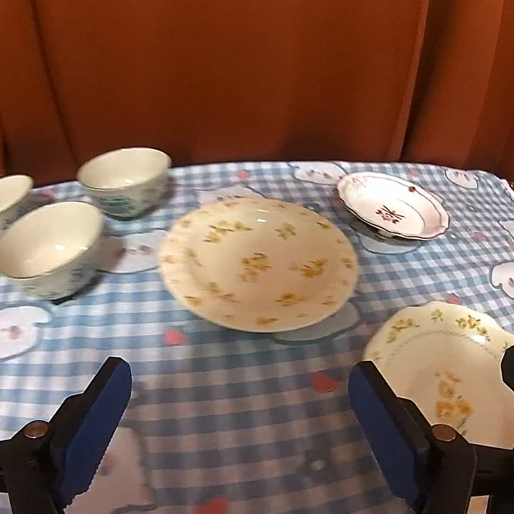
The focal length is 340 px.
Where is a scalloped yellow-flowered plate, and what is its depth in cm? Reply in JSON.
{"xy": [454, 382], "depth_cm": 26.0}
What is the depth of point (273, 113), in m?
0.510
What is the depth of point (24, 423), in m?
0.227
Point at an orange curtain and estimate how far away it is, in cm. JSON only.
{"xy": [206, 26], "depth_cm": 38.6}
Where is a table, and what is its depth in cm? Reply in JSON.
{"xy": [180, 382], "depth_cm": 27.2}
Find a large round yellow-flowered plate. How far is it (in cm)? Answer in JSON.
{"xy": [260, 262], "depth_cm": 37.5}
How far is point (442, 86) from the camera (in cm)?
48.5
